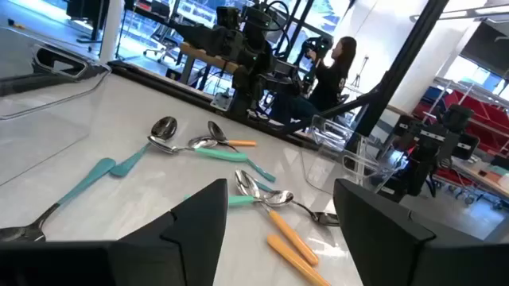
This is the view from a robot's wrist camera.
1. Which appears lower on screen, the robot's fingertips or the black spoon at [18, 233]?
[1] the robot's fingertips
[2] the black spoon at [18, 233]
[2] the black spoon at [18, 233]
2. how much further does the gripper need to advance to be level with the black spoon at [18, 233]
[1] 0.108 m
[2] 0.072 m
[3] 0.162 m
[2] 0.072 m
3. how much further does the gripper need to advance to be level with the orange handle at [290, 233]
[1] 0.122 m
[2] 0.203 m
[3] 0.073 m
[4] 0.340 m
[2] 0.203 m
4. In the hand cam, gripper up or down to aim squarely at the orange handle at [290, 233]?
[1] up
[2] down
[2] down
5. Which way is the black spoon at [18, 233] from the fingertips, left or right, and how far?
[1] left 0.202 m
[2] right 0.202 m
[1] left 0.202 m
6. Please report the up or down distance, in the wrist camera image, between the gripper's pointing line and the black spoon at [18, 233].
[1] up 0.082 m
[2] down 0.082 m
[2] down 0.082 m
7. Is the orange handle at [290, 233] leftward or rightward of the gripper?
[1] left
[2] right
[2] right
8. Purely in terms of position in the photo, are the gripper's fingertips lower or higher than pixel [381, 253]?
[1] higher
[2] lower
[1] higher
